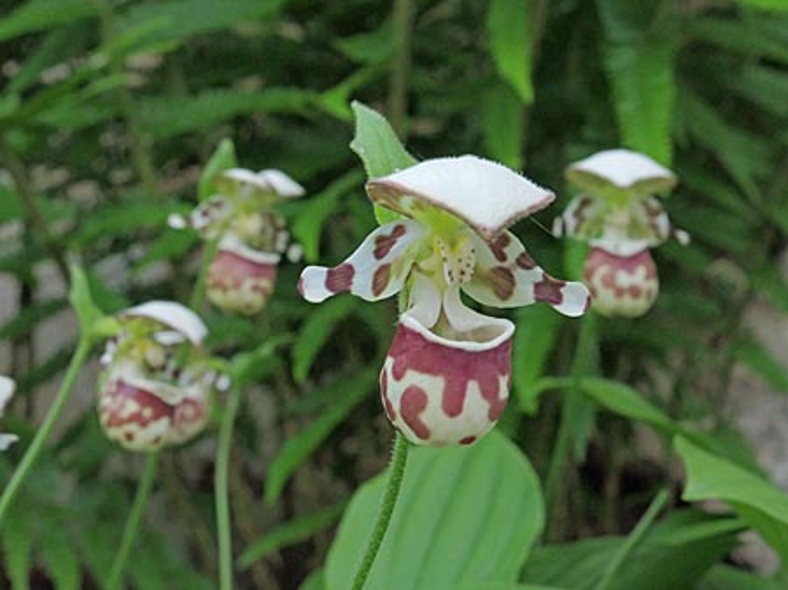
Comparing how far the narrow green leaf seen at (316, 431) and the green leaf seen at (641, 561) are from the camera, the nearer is the green leaf.
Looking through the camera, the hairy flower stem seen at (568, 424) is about 0.38m away.
